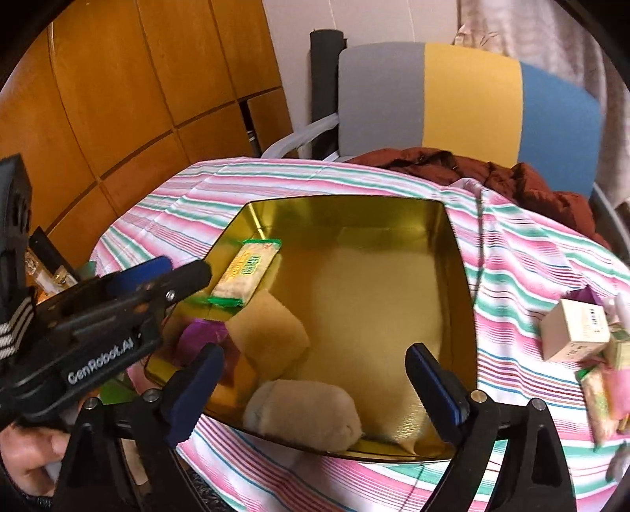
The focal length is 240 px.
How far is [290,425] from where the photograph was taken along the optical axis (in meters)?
0.14

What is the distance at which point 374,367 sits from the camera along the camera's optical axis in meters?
0.20

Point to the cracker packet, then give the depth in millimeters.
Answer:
(248, 272), 278 millimeters

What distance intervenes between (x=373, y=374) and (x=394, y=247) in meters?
0.17

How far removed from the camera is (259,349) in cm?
20.3

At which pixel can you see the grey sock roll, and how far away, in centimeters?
(303, 414), 14.1 centimeters

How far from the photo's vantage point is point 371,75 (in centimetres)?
69.6

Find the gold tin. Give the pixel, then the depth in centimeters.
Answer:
(459,284), 19.7 centimeters

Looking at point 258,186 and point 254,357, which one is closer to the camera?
point 254,357

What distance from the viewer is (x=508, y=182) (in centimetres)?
49.9

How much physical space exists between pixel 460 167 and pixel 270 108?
1123 mm

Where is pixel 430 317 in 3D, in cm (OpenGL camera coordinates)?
(11.9, -4.2, -22.4)

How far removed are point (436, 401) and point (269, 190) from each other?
0.47 meters

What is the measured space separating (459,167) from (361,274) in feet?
1.64

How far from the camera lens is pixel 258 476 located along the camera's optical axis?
0.15 m

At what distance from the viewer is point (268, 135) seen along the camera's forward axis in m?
1.21

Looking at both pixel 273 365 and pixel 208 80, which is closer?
pixel 273 365

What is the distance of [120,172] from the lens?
0.62 m

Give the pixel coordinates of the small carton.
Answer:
(575, 335)

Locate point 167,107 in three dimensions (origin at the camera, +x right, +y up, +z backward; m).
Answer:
(-0.595, 0.686, -0.668)
